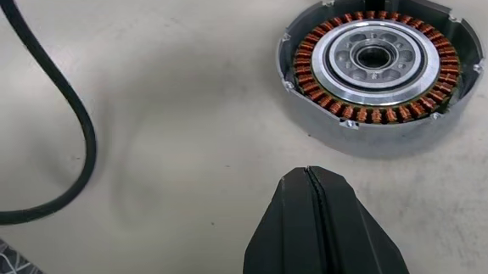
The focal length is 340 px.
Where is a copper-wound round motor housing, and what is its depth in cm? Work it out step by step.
Position in the image: (378, 82)
Edges: (280, 74), (480, 74)
Size in the image = 480 − 280 = 200 px
Real size ≈ 9.0 cm
Depth = focal length × real size ÷ size in the image = 340 × 9.0 ÷ 200 = 15.3 cm
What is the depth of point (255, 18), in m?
0.226
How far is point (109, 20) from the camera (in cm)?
24.7
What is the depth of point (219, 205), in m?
0.155
